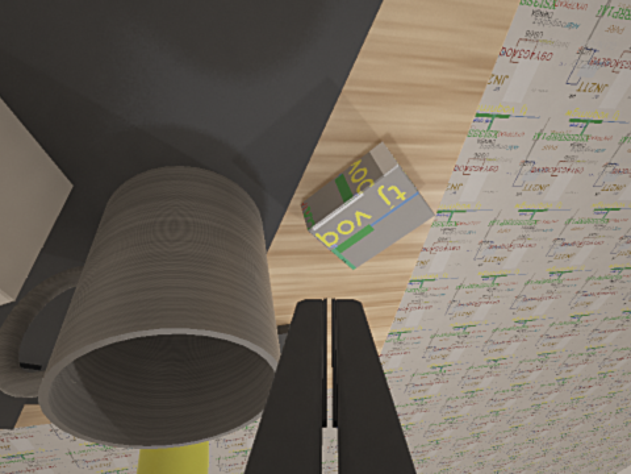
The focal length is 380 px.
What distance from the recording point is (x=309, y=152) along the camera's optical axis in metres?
0.22

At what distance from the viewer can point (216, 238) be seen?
6.81 inches

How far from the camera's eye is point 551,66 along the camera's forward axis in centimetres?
97.2

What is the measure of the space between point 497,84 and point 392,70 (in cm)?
94.0

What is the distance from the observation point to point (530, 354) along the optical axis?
6.632 feet

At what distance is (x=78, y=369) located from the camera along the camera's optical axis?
0.562 feet

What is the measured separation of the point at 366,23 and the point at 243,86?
0.212 ft

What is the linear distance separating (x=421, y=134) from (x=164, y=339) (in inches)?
7.51

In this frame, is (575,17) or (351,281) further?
(575,17)

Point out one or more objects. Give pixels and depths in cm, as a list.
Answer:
- box (366, 208): 21.7 cm
- mug (151, 283): 14.4 cm

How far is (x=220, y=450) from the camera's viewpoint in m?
2.04

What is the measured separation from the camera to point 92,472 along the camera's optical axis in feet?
6.29

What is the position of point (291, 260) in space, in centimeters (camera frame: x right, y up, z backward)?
(-1.7, -1.6, -27.1)

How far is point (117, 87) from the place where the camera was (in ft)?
0.58

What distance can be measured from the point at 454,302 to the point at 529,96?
33.31 inches

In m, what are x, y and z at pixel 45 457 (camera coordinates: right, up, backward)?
(-1.203, -0.982, -1.740)

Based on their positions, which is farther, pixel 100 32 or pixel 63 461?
pixel 63 461
